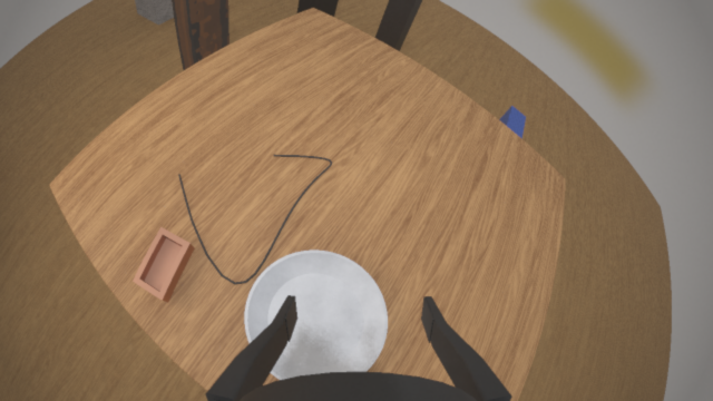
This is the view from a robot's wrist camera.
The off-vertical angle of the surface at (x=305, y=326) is 90 degrees.
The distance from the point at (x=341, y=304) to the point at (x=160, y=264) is 268 millimeters.
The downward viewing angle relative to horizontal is 59 degrees.
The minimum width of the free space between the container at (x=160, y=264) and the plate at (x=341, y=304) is 106 millimeters.
